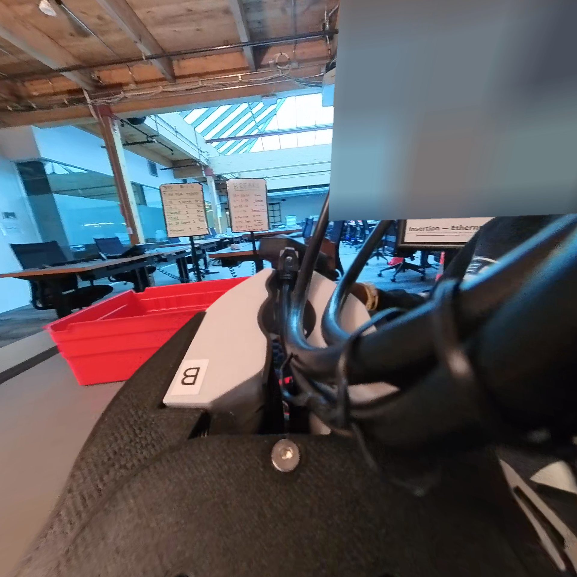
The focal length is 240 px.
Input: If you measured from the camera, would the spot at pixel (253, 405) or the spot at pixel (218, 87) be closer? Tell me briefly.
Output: The closer one is the spot at pixel (253, 405).
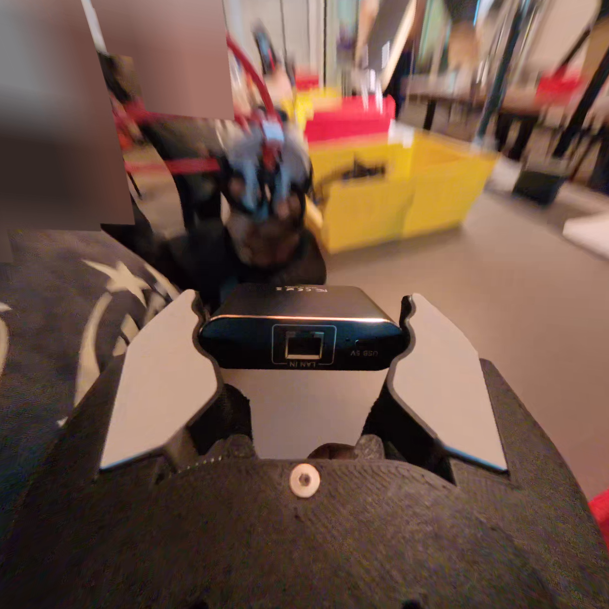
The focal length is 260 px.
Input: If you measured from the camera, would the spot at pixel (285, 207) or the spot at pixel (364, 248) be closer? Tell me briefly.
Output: The closer one is the spot at pixel (285, 207).
